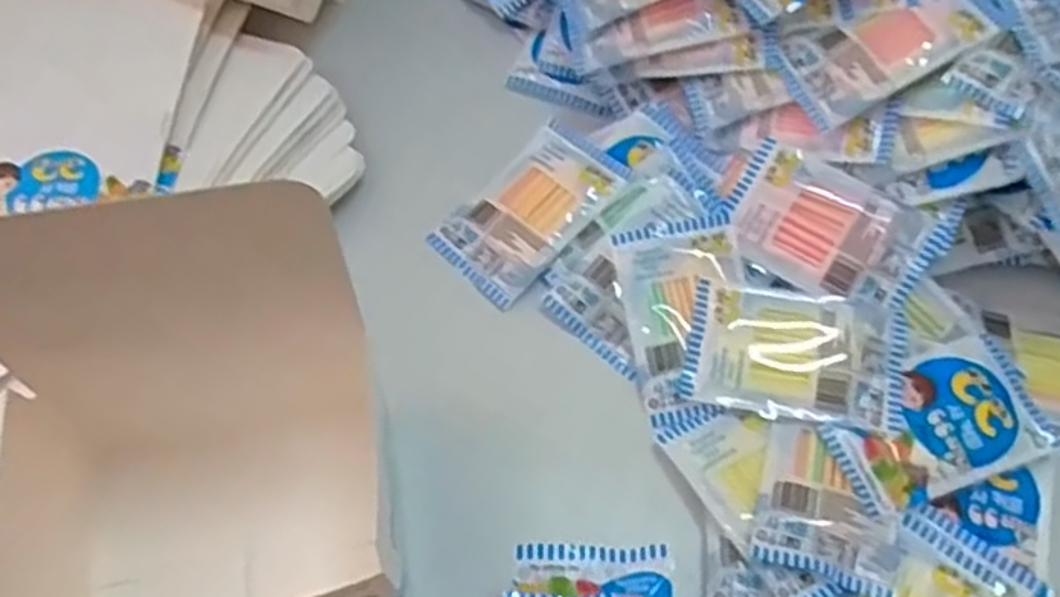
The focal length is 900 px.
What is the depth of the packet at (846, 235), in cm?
46.3
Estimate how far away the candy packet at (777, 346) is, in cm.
44.0
